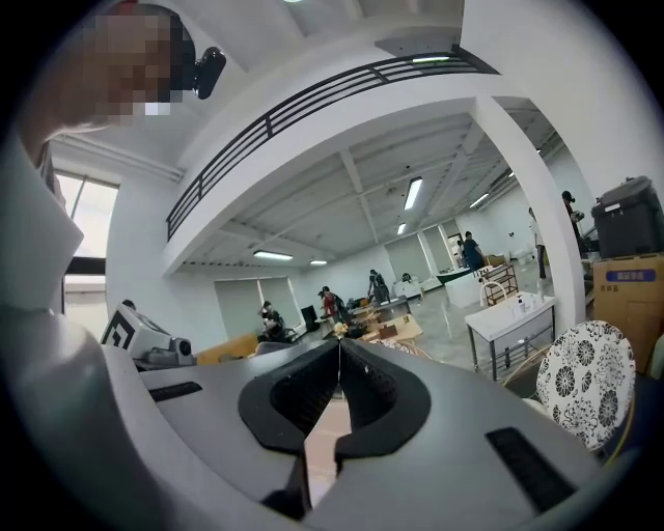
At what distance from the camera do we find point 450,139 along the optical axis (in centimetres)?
160.3

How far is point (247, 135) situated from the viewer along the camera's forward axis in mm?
1668

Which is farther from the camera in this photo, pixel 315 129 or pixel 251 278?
pixel 251 278

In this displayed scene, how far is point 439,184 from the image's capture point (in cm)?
294.8

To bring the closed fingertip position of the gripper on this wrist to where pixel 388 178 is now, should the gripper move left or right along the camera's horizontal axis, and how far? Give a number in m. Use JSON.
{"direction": "right", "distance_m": 0.846}

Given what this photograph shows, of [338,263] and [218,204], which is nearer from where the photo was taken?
[218,204]

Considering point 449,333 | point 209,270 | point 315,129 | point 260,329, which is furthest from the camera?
point 260,329

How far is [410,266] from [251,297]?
4.86m

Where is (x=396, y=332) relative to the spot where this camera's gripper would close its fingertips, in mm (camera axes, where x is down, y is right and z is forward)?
(699, 665, 1503)

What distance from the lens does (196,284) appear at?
2.75 m

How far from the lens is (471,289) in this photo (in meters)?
2.99

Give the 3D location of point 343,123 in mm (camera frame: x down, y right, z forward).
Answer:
(-1193, 53, 1065)

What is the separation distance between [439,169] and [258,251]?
379.0 cm

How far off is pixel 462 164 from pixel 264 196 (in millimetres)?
3262

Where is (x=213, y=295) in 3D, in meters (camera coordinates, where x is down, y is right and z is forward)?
(0.704, -2.895, 3.069)

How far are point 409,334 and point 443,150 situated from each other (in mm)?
2685

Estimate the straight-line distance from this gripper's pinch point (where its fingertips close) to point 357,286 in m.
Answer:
4.75

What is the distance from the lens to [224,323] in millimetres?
3127

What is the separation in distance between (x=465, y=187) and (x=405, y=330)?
4293 mm

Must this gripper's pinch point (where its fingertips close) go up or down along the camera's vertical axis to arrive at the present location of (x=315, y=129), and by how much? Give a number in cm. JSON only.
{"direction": "up", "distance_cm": 126.4}

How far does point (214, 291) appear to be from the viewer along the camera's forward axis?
3.12 m

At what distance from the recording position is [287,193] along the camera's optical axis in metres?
2.00

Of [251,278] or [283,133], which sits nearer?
[283,133]

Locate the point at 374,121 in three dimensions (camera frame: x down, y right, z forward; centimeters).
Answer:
(-119.0, 30.2, 102.1)

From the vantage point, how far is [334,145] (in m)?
1.19

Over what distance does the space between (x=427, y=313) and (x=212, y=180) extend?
5.25 meters

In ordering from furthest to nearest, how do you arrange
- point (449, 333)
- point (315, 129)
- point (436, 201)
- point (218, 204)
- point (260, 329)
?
point (260, 329)
point (436, 201)
point (449, 333)
point (218, 204)
point (315, 129)
